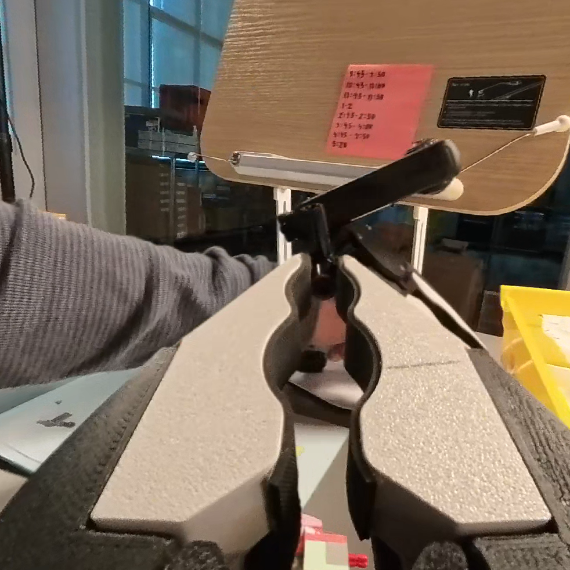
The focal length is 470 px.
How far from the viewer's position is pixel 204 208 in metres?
4.520

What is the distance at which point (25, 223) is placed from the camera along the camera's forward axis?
23.1 centimetres

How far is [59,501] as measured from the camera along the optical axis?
69 millimetres

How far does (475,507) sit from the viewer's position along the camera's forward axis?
0.205 ft

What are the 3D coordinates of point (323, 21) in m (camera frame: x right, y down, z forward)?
(0.037, -0.237, 0.430)

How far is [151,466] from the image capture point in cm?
7.3

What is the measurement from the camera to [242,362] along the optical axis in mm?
93

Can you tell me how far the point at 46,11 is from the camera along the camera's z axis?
338.9 centimetres

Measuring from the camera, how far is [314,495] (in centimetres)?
24.0

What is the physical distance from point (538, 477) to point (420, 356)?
0.102 ft

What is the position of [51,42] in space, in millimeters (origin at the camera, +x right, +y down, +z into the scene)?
(-1569, -1646, 3425)

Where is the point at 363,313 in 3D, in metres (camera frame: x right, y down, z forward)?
(0.018, 0.007, 0.105)

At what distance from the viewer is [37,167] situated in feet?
11.931

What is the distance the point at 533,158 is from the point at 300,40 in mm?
245
